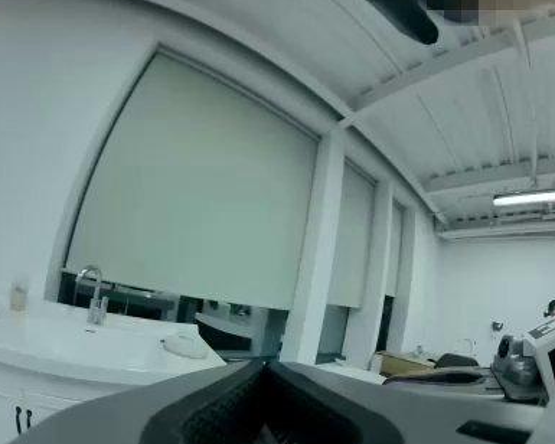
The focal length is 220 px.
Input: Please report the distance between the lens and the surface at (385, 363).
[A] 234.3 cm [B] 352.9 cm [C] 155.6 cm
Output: [C] 155.6 cm
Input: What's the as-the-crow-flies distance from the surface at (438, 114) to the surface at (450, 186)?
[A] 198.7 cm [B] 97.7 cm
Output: [B] 97.7 cm
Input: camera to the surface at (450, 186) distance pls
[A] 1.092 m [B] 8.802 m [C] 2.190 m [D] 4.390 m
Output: [C] 2.190 m
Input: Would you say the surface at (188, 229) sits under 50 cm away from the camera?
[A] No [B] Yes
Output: [A] No
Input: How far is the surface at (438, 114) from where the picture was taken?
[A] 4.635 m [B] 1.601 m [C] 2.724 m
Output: [B] 1.601 m
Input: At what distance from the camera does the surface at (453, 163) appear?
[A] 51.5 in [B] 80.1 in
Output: [B] 80.1 in
